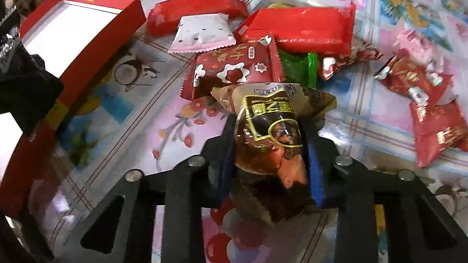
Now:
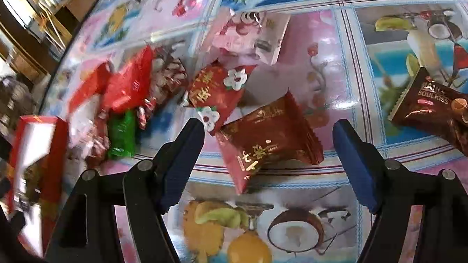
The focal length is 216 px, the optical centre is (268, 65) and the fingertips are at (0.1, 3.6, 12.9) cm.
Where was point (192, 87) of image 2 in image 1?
[394, 66]
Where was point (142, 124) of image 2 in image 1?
[324, 74]
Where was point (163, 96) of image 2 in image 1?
[353, 59]
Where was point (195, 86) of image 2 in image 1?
[399, 66]
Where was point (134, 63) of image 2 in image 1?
[337, 12]
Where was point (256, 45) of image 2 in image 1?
[431, 61]
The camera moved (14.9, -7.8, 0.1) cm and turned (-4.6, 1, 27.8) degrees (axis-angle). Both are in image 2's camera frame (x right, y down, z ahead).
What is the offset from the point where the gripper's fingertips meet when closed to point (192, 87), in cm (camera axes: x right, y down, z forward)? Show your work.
Match in image 1: (394, 66)
Lens distortion: too large to triangulate
Estimated depth ≈ 15.6 cm
Right of the camera ≈ -5.8 cm
Down from the camera ≈ 1.7 cm
From the fingertips = (right, down, depth) − fingertips = (-5.8, 1.7, 15.6) − (0.1, 3.6, 12.9) = (-5.9, -1.9, 2.7) cm
Is that point where the fingertips would close? no
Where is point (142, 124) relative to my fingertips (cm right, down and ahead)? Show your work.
Match in image 1: (324, 74)
Lens distortion: too large to triangulate
Estimated depth ≈ 16.3 cm
Right of the camera ≈ -11.2 cm
Down from the camera ≈ 5.3 cm
From the fingertips = (right, down, depth) − fingertips = (-11.2, 5.3, 16.3) − (0.1, 3.6, 12.9) = (-11.3, 1.7, 3.4) cm
Is that point where the fingertips would close? no
